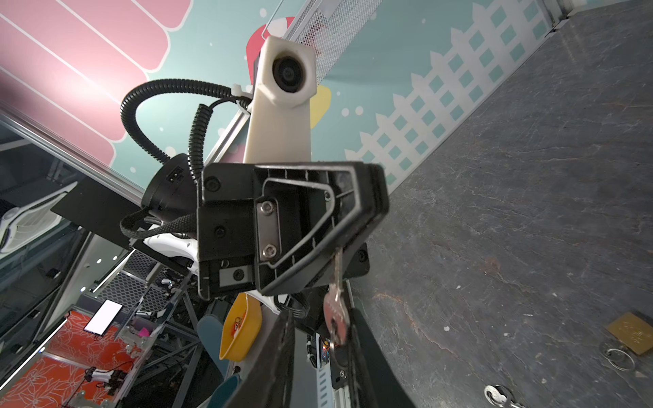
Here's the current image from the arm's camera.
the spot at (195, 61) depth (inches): 21
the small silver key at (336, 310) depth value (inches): 4
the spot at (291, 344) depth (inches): 3
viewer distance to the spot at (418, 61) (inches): 22
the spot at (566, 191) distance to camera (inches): 12
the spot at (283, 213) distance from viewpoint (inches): 5
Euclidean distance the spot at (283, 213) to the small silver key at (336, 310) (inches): 2
